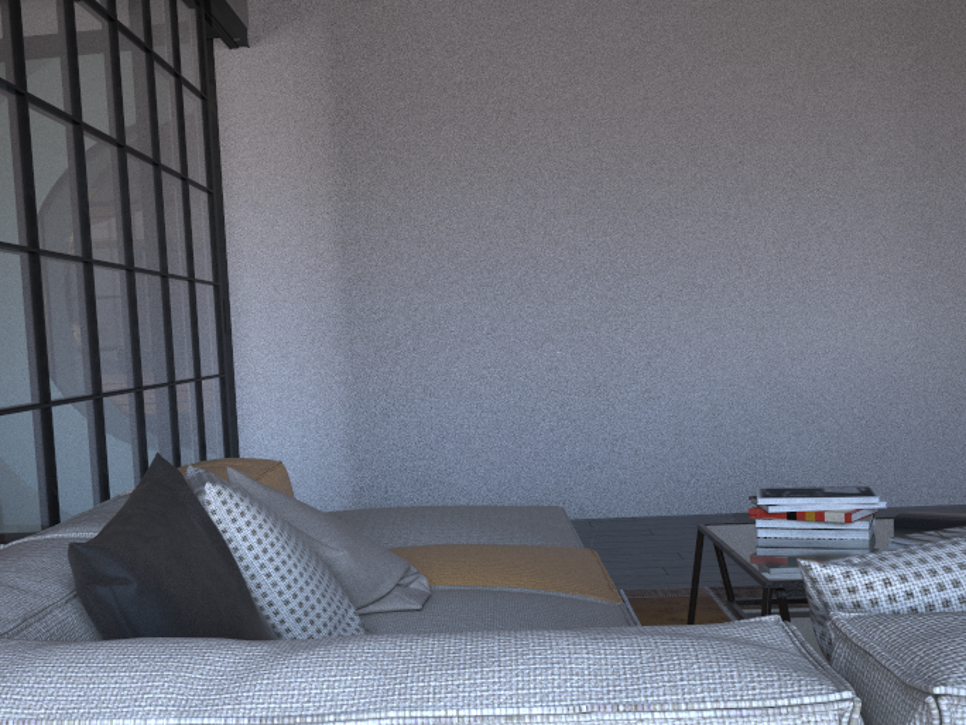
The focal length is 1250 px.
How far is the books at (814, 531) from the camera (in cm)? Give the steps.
Edges: (756, 529), (871, 530)
True span ≈ 27.5 cm
Apparent span = √((871 − 756)² + (530 − 529)²) = 115 px
Depth = focal length × true span / apparent span = 1250 × 27.5 / 115 = 298.9 cm
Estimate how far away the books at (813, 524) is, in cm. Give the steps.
Edges: (755, 521), (868, 524)
True span ≈ 27.2 cm
Apparent span = √((868 − 755)² + (524 − 521)²) = 113 px
Depth = focal length × true span / apparent span = 1250 × 27.2 / 113 = 300.9 cm
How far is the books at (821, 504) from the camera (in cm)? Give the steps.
Edges: (756, 505), (885, 503)
True span ≈ 30.8 cm
Apparent span = √((885 − 756)² + (505 − 503)²) = 129 px
Depth = focal length × true span / apparent span = 1250 × 30.8 / 129 = 298.4 cm
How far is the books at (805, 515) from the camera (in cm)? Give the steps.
Edges: (748, 513), (873, 515)
True span ≈ 29.7 cm
Apparent span = √((873 − 748)² + (515 − 513)²) = 125 px
Depth = focal length × true span / apparent span = 1250 × 29.7 / 125 = 297.0 cm
